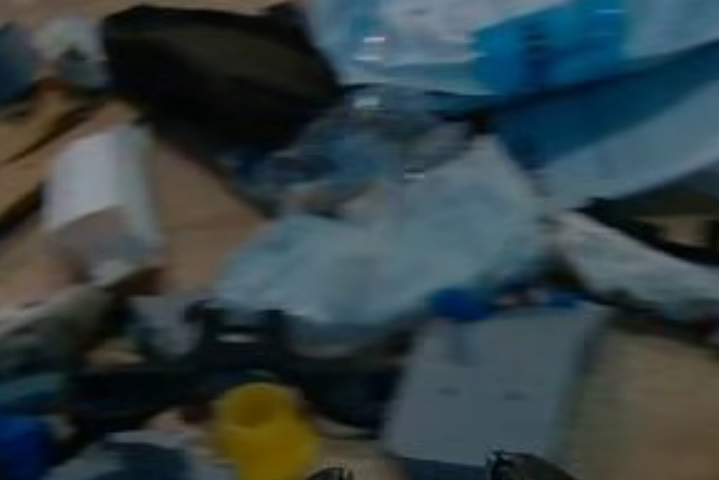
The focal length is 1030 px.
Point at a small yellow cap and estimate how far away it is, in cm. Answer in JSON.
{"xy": [263, 433], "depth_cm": 29.8}
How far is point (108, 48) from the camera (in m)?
0.519
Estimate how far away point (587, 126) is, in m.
0.419
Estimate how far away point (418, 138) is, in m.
0.396
